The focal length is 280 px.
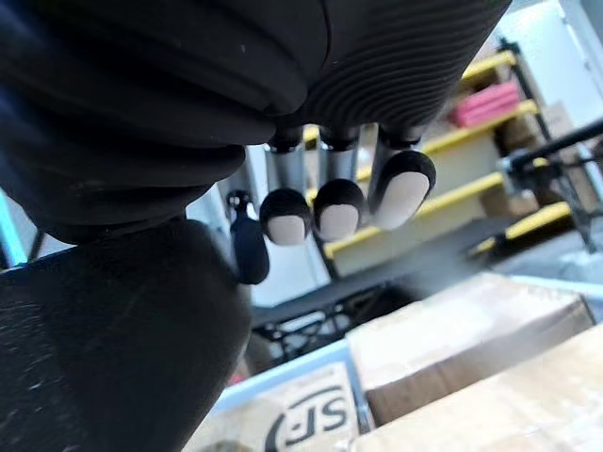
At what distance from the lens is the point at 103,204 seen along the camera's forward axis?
67 mm

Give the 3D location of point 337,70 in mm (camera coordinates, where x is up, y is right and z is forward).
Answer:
(39, 10, 67)

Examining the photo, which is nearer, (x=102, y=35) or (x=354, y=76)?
(x=102, y=35)

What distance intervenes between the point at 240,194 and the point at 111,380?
0.09 metres

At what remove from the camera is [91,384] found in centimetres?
8.1

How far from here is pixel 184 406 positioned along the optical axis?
0.10 meters

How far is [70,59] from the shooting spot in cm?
4.1

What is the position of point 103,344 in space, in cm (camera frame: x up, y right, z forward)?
(-3.3, -5.8, 8.7)

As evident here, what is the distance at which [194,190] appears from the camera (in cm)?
7.7

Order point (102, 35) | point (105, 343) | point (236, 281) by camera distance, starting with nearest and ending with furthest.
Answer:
1. point (102, 35)
2. point (105, 343)
3. point (236, 281)

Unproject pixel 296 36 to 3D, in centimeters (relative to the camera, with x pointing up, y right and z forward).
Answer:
(3.7, 0.0, 5.3)

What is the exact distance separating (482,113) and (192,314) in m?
1.56

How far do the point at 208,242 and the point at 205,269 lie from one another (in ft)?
0.04

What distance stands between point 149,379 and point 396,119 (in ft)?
0.37

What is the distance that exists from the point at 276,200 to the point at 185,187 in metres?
0.05

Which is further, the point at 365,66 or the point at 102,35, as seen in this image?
the point at 365,66

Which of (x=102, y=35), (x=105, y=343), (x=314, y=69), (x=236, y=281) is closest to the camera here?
(x=102, y=35)

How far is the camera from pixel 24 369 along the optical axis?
2.96 inches

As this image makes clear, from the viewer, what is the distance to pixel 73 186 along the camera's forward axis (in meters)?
0.06

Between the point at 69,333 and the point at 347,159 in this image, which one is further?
the point at 347,159

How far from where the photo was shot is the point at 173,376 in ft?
0.32

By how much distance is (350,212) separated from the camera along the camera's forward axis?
0.12 metres

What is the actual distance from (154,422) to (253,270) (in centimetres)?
6.4
